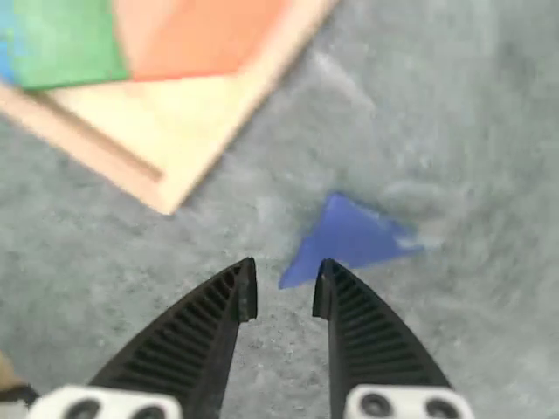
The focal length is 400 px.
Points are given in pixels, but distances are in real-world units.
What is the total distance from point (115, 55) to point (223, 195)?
6.5cm

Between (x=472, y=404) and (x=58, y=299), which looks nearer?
(x=58, y=299)

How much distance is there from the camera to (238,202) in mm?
168

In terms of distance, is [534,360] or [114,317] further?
[534,360]

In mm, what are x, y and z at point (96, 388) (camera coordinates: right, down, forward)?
(-34, 35, 76)

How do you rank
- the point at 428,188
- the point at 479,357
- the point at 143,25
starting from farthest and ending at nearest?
the point at 479,357 > the point at 428,188 > the point at 143,25

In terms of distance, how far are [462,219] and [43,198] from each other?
0.181 metres

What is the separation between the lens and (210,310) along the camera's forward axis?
0.339 ft

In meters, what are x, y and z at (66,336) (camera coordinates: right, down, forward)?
(-0.099, 0.063, 0.189)

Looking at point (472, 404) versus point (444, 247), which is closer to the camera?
point (444, 247)

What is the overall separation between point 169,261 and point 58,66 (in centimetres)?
8.7

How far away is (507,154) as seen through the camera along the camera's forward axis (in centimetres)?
17.3

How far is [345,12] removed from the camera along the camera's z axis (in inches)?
5.66

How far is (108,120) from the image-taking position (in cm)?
14.7

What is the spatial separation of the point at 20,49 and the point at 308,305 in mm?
156

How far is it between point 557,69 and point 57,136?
197 millimetres

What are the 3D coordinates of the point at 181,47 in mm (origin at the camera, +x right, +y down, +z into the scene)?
(-32, -54, 136)

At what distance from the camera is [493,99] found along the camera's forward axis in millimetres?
163

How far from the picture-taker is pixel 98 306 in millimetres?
183

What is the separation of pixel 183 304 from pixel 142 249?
0.078 meters

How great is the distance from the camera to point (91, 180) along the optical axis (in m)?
0.158

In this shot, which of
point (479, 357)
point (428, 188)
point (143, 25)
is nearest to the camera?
point (143, 25)

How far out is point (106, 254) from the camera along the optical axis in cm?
17.2
